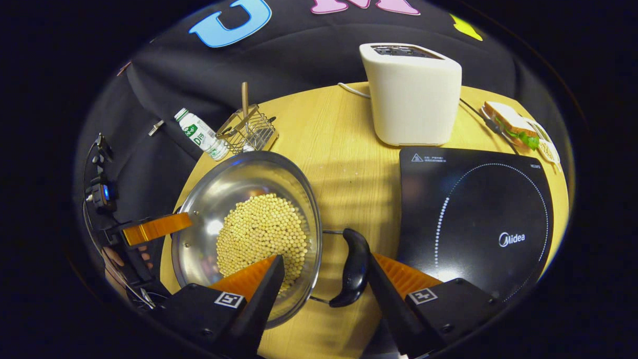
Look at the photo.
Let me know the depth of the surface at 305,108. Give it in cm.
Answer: Somewhere near 43.8 cm.
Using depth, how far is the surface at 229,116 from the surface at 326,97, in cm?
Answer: ~51.1 cm
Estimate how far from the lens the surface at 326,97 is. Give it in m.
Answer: The surface at 326,97 sits about 0.446 m away.
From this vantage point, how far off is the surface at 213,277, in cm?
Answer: Roughly 19.2 cm.
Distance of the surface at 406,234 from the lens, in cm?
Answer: 14.1 cm, roughly.
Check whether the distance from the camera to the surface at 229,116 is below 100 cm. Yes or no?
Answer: Yes.
